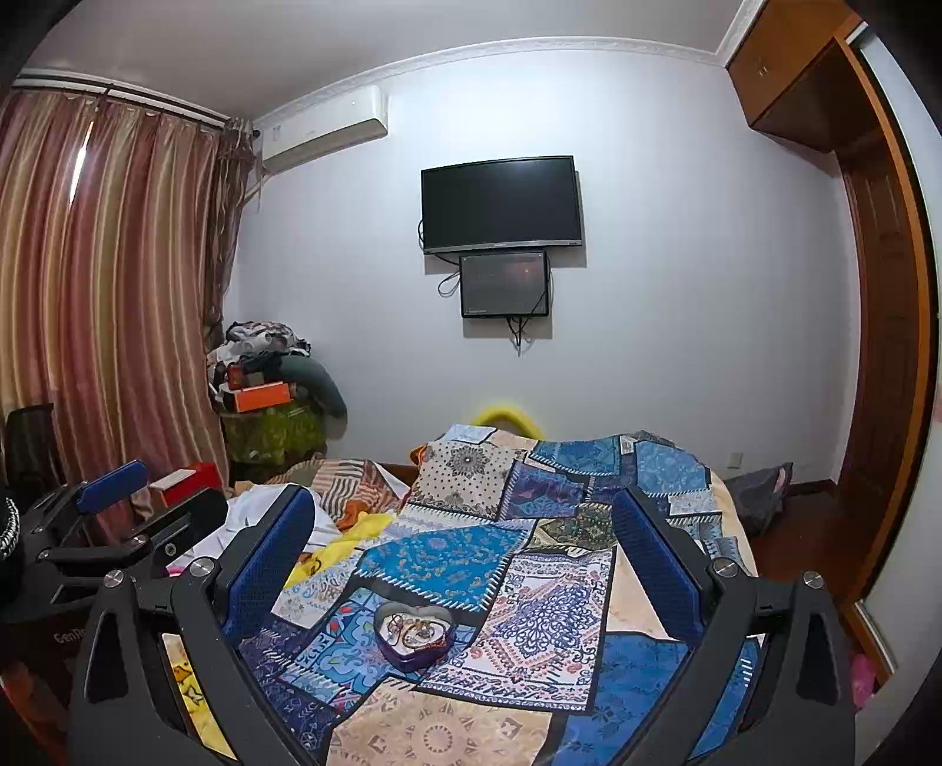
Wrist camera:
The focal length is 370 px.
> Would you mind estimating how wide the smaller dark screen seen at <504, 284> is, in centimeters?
40.3 cm
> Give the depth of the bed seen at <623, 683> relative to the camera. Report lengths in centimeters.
23.3 cm
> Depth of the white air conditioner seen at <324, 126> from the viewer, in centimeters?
154.1 cm
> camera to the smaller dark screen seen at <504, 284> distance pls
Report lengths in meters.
1.544 m
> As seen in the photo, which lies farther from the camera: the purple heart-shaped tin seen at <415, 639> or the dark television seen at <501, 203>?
The dark television
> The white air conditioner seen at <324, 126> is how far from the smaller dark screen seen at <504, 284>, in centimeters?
138.5 cm
